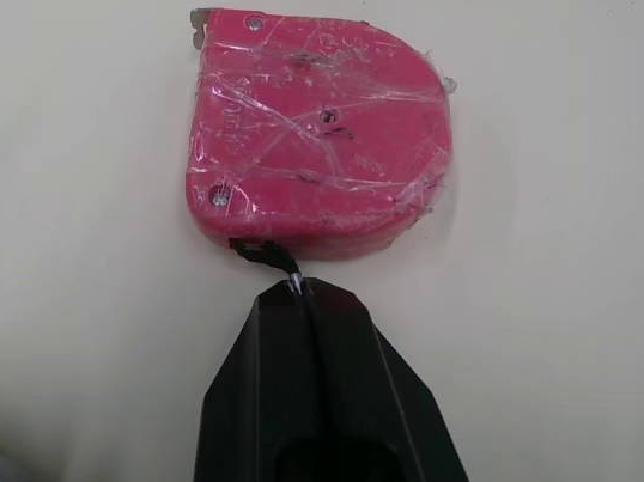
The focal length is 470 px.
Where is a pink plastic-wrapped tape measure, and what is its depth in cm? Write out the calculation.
Location: (322, 129)
Opposite edges: (192, 131), (451, 140)
Apparent span = √((451 - 192)² + (140 - 131)²) = 259 px
Real span ≈ 5.7 cm
Depth = focal length · real span / apparent span = 470 · 5.7 / 259 = 10.3 cm
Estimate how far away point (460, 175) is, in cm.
12.0
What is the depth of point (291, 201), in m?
0.10
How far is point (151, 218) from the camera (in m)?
0.11
